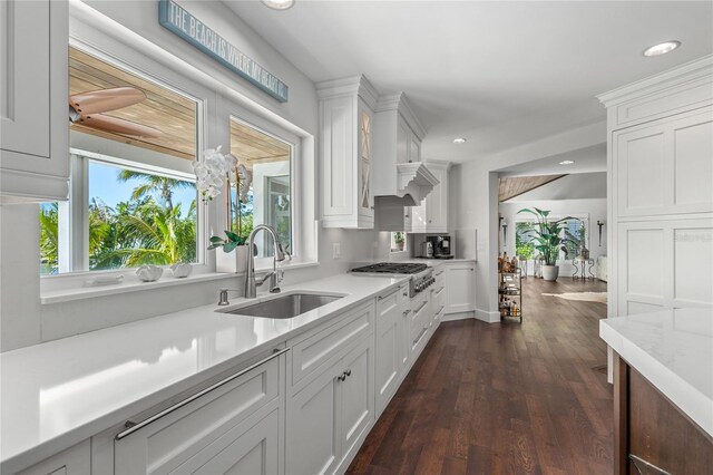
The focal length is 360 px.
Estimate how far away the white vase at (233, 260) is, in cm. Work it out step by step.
Edges: (215, 259), (247, 259)
Physical span ≈ 16.6 cm
Span in the image = 247 − 215 = 32 px
Distance = focal length × physical span ÷ span in the image = 360 × 16.6 ÷ 32 = 186.8 cm
